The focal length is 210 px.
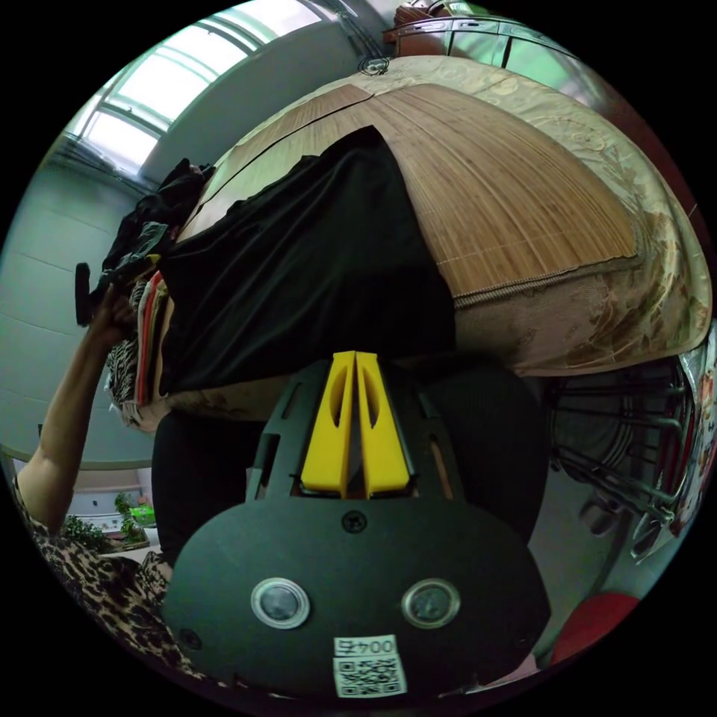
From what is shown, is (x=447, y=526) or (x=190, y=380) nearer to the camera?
(x=447, y=526)

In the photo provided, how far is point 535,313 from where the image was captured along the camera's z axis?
6.85 inches

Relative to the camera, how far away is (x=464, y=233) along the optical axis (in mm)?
200

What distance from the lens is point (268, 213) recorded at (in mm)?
359

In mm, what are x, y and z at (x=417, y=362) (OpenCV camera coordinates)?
(64, -1, 231)

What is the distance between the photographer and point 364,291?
0.683 feet

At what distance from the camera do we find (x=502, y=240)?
0.587 ft

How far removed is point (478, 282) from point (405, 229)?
0.104m

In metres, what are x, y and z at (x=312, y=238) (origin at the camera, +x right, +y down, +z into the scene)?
(-0.073, -0.184, 0.271)

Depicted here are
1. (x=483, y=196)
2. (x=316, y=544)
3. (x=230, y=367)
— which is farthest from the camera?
(x=230, y=367)

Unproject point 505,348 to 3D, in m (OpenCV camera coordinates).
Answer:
(0.169, -0.018, 0.210)

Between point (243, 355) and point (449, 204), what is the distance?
364mm

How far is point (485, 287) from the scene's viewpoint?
18.4 centimetres

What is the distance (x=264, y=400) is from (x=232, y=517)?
34.5cm

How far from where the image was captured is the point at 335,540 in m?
0.041

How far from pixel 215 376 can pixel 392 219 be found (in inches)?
14.88

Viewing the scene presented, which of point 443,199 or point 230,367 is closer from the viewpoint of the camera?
point 443,199

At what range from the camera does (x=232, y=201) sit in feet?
1.647

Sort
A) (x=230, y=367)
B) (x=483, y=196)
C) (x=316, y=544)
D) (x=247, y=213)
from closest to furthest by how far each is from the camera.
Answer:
(x=316, y=544) → (x=483, y=196) → (x=230, y=367) → (x=247, y=213)

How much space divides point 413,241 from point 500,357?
171 mm

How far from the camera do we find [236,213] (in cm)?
43.5

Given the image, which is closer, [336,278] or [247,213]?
[336,278]

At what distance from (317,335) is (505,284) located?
212 mm
